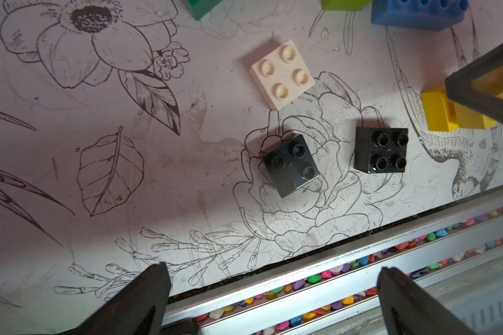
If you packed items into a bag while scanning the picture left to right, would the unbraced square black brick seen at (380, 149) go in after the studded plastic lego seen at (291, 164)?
Yes.
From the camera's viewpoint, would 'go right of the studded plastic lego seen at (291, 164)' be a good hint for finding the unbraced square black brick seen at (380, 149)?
Yes.
